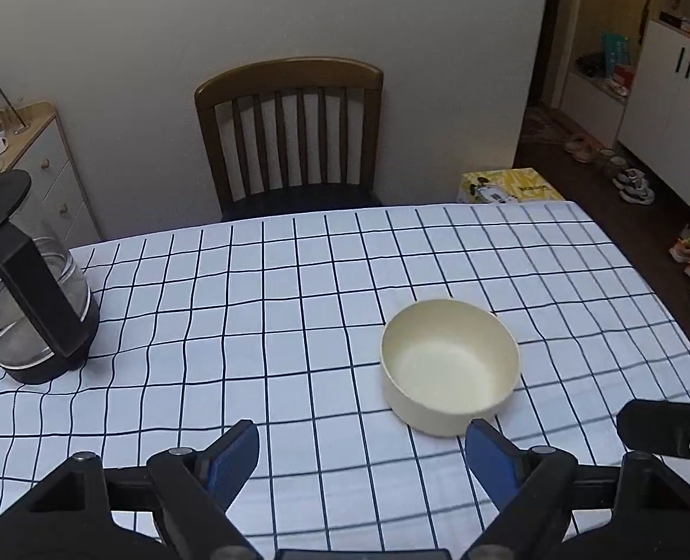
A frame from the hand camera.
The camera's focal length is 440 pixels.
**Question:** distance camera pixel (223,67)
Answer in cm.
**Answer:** 97.0

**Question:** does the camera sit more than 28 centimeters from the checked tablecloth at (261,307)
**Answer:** Yep.

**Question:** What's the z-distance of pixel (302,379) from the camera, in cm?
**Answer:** 38.2

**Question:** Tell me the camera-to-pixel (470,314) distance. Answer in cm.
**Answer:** 36.9

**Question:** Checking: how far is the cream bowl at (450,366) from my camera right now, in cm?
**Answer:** 39.0

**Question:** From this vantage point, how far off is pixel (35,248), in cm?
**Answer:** 27.0

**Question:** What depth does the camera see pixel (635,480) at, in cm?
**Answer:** 7.0

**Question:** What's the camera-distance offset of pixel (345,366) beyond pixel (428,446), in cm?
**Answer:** 5.8

